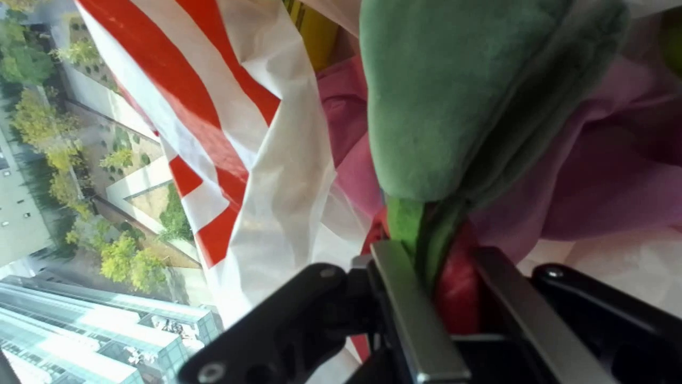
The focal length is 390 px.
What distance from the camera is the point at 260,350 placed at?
85mm

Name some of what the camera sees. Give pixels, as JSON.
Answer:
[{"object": "plastic bag", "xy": [290, 154]}]

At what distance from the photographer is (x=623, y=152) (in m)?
0.191

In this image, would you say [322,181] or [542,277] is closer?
[542,277]

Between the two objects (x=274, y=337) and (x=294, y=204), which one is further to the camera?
(x=294, y=204)

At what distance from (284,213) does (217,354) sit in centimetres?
10.4

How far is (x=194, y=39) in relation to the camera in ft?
0.608

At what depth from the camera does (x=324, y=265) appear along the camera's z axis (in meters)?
0.122

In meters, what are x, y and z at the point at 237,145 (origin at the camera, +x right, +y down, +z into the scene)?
(-0.052, -0.024, 0.192)

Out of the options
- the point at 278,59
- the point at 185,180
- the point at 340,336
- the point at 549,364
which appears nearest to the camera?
the point at 549,364

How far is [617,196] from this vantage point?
18.7 centimetres

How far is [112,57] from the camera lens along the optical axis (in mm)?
184

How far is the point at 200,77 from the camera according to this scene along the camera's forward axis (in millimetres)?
187

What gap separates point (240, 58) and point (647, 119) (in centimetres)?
19.4

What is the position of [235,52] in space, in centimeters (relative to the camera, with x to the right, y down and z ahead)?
(-5.2, -6.9, 18.9)

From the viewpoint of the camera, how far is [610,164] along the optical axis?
0.193 metres

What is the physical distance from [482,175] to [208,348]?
9.3 cm

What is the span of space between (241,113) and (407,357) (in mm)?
147
